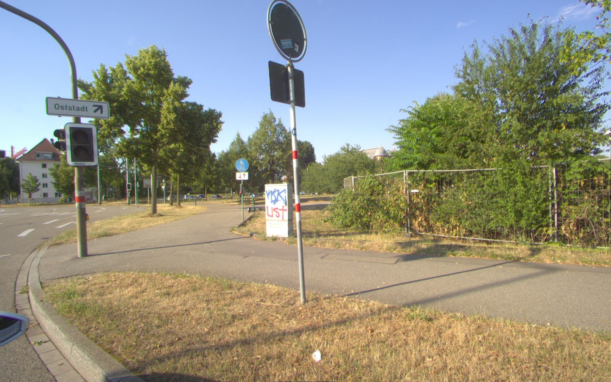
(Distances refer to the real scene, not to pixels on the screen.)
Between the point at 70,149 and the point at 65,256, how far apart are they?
189 ft

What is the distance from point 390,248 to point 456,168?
10.7 ft

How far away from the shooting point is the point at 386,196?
1045cm

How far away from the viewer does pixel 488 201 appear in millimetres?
8071

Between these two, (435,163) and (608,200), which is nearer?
(608,200)

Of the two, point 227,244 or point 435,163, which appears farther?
point 435,163

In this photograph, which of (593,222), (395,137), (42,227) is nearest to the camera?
(593,222)

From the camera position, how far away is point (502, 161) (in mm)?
8002

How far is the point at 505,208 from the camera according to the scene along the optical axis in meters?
8.14

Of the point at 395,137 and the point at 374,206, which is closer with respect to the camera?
the point at 374,206

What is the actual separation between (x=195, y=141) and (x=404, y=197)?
13148 millimetres

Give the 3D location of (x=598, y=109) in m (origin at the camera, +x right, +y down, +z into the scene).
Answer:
(7.22, -2.08, 7.71)

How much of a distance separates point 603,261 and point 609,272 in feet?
1.92

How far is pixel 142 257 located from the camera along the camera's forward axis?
7.35 metres

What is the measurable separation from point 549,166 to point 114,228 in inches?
601

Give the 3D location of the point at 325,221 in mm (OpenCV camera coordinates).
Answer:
(878, 1028, 13816)

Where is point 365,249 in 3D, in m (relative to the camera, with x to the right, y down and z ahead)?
(1.38, 1.17, 7.20)

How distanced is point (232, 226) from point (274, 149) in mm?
20904

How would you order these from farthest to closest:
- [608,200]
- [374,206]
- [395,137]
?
[395,137] → [374,206] → [608,200]

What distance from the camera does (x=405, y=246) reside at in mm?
7060

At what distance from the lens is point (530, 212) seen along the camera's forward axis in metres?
7.70

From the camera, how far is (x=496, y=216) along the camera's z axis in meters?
7.89

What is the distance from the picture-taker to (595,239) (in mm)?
8109
